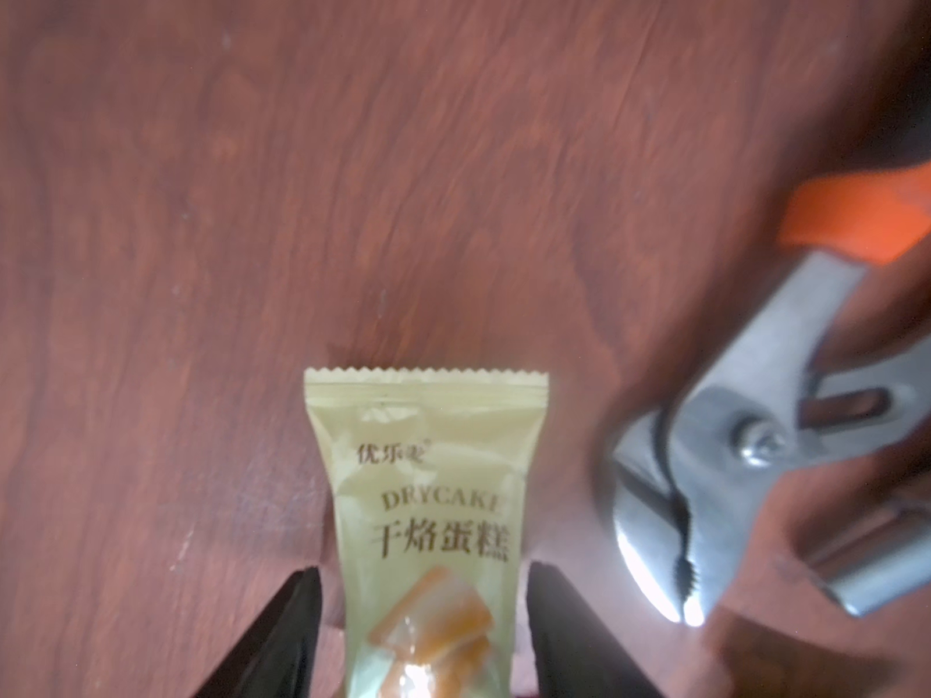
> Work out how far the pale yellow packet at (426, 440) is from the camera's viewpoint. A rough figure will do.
Somewhere near 0.09 meters.
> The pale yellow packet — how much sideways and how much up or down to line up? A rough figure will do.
Slide 0.00 meters to the left and 0.03 meters up.
